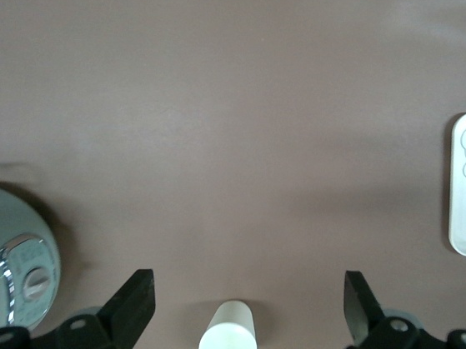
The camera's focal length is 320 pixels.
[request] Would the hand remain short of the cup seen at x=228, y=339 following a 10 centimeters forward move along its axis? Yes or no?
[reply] Yes
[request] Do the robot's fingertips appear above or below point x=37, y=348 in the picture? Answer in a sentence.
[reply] In the picture, the robot's fingertips are above point x=37, y=348.
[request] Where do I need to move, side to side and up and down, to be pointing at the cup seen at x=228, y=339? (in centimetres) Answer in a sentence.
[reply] Go 4.3 centimeters left and 18.7 centimeters down.
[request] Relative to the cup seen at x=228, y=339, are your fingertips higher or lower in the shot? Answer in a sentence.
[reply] In the shot, the fingertips appear higher than the cup seen at x=228, y=339.
